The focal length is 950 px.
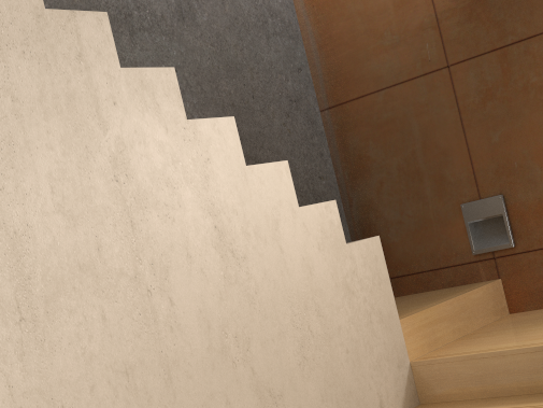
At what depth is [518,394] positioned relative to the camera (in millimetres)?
3680

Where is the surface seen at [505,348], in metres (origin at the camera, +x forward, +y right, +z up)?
(3.74, 0.91, -0.56)

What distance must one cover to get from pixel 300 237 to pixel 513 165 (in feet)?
5.09

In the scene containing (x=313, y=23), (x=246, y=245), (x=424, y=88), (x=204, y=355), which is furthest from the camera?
(x=313, y=23)

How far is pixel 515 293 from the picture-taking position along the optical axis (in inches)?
186

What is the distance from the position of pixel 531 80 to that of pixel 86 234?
260cm

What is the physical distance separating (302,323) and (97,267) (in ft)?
3.17

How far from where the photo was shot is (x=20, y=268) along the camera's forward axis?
2.55 metres

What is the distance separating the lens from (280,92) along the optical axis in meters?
5.04

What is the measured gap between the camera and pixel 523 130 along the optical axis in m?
4.61

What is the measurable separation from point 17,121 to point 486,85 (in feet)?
8.87

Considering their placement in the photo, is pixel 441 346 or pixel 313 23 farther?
pixel 313 23

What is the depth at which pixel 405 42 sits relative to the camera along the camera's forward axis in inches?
194

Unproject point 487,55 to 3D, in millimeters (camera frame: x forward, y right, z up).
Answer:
(4681, 1029, 704)

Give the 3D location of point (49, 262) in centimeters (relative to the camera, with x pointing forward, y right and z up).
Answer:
(263, -62, -16)

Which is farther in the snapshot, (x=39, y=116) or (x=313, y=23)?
(x=313, y=23)

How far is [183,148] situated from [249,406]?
886 mm

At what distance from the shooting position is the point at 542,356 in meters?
3.61

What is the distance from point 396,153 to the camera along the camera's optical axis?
5034mm

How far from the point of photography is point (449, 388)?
386 centimetres

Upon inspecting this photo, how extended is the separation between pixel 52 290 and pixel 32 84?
1.95 ft

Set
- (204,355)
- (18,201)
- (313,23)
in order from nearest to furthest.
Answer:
(18,201), (204,355), (313,23)

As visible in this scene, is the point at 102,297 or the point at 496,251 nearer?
the point at 102,297
